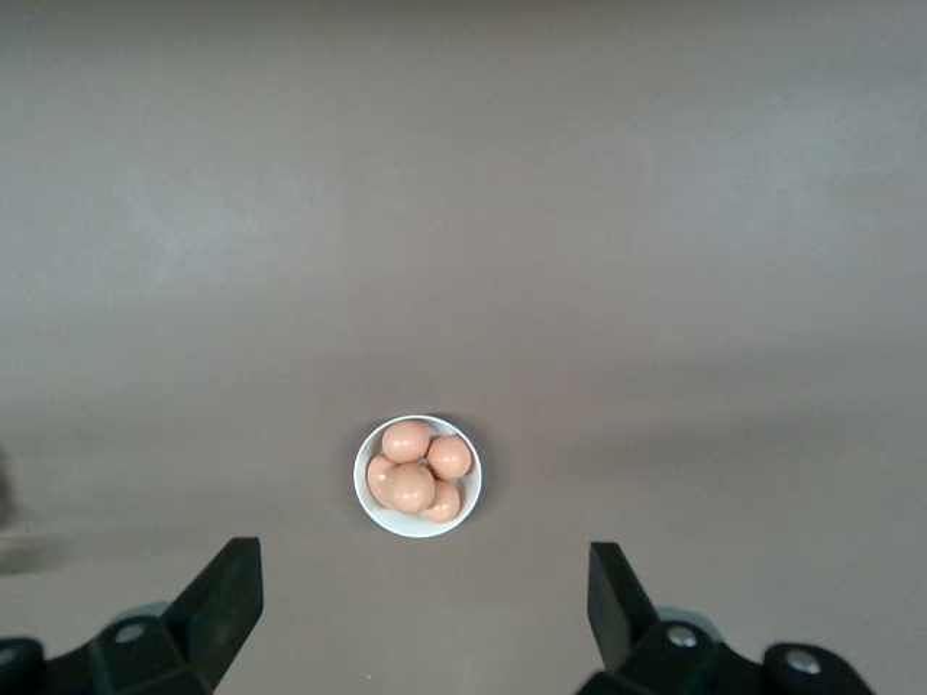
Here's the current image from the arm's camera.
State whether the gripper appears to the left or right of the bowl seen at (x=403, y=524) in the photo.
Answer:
right
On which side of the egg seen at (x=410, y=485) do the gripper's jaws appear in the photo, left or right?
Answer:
right
